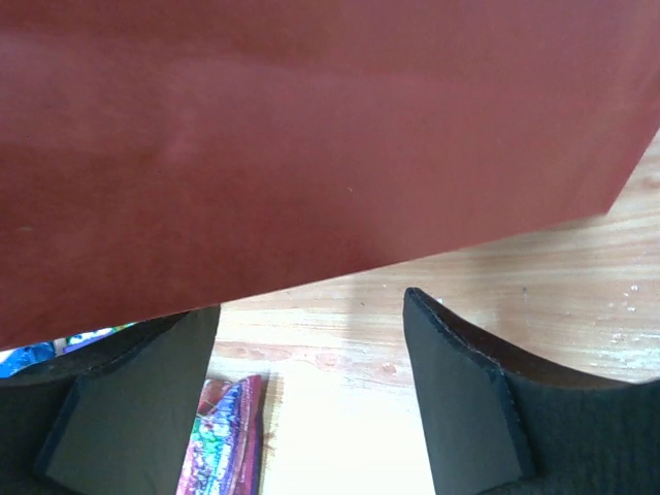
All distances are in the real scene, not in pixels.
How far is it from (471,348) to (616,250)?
0.178m

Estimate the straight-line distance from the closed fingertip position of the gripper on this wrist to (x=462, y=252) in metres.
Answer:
0.147

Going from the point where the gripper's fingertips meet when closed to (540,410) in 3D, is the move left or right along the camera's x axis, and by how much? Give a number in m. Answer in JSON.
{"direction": "right", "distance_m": 0.036}

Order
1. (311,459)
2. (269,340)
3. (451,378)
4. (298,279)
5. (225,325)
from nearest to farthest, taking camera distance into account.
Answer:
(451,378), (298,279), (311,459), (269,340), (225,325)

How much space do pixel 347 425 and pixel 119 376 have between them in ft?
0.703

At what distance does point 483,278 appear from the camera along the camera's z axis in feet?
0.812

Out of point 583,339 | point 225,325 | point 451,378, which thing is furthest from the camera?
point 225,325

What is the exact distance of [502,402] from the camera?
0.218 ft

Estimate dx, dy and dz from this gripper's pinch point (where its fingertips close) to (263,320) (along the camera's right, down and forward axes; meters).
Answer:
(-0.046, 0.043, 0.184)

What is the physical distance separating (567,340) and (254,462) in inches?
8.56

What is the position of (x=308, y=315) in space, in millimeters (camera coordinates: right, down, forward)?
(-14, 54, 310)

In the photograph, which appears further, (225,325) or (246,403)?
(225,325)

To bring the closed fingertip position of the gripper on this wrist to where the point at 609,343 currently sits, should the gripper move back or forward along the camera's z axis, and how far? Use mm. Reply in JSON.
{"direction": "forward", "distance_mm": 52}

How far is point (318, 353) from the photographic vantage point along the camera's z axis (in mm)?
294

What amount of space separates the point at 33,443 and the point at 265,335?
0.274 m

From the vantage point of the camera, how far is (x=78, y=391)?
0.212 ft

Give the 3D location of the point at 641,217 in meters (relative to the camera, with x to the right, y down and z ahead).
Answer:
(0.169, -0.015, 0.213)

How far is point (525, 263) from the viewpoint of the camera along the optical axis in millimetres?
237

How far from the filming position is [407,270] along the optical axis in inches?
10.92

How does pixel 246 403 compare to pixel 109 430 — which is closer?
pixel 109 430

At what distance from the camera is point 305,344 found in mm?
302

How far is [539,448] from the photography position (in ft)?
0.188

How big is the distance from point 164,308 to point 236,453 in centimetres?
22.3

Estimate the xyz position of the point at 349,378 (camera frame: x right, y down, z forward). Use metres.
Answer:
(0.015, 0.092, 0.273)

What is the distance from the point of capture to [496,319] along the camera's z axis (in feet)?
0.772

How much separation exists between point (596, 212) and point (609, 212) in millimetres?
10

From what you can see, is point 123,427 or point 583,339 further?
point 583,339
